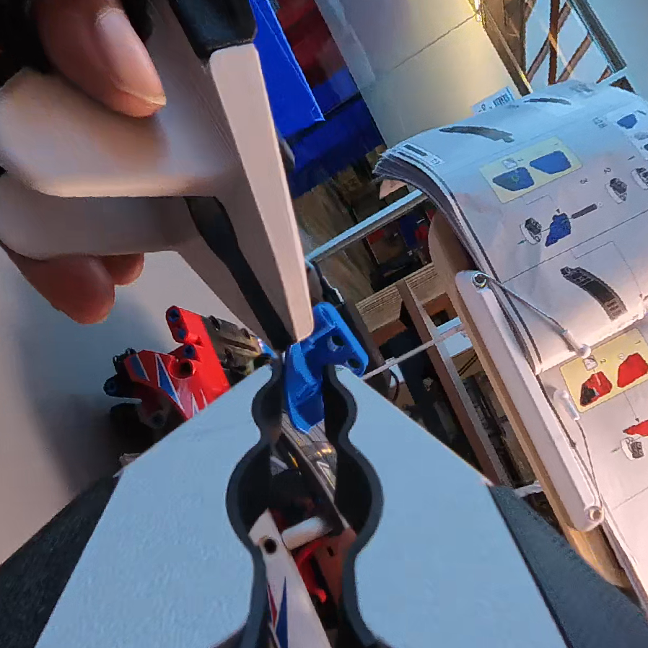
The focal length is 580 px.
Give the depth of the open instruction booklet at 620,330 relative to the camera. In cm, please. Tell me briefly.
Around 45.5 centimetres.
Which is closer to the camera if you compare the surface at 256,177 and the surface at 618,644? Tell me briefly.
The surface at 618,644 is in front.
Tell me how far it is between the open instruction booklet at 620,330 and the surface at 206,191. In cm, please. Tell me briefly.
Roughly 40.7 centimetres.
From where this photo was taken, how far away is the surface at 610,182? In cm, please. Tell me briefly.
I'd estimate 46.7 centimetres.
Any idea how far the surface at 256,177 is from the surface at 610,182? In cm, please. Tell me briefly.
~40.8 centimetres
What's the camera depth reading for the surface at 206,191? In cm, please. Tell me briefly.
13.9 centimetres from the camera.
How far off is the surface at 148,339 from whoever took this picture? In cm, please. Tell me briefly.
It's roughly 29.6 centimetres from the lens.
